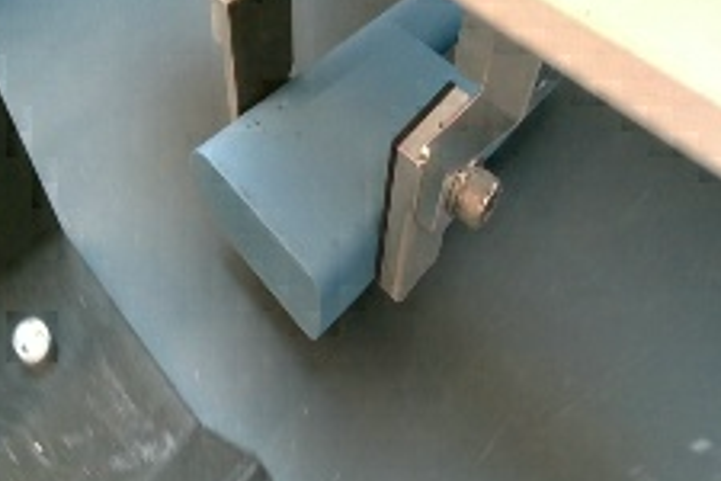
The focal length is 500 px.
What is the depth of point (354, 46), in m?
0.156
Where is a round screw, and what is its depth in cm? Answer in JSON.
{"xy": [30, 341], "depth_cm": 13.6}
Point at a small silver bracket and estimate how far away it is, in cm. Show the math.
Position in the image: (437, 174)
Edges: (402, 140), (497, 193)
Apparent span = √((497 - 402)² + (193 - 140)²) = 109 px
True span ≈ 2.2 cm
Depth = focal length · true span / apparent span = 500 · 2.2 / 109 = 10.1 cm
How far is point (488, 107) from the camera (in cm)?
10.4
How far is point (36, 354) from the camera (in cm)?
13.4
